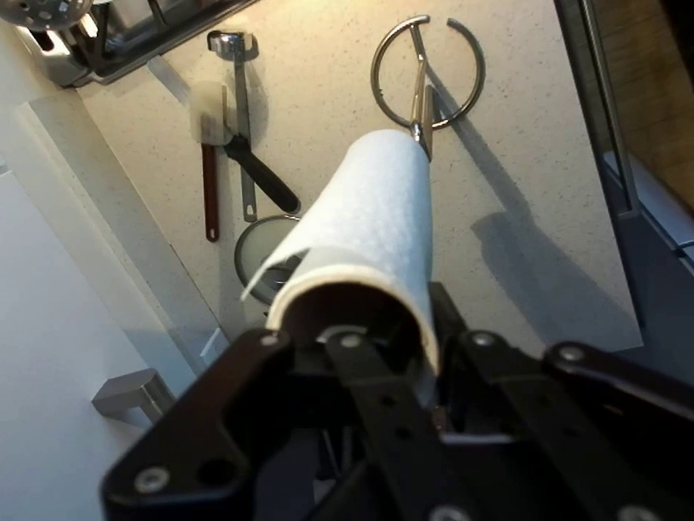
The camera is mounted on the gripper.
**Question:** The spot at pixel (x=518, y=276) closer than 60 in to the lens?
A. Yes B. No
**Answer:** A. Yes

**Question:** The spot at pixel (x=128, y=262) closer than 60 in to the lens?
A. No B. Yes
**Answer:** B. Yes

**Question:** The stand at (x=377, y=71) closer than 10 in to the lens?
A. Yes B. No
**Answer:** B. No

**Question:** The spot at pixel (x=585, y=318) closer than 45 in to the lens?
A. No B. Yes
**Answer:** B. Yes

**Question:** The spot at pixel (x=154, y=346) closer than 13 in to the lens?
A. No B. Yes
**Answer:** A. No

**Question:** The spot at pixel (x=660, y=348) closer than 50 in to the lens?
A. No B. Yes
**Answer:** B. Yes

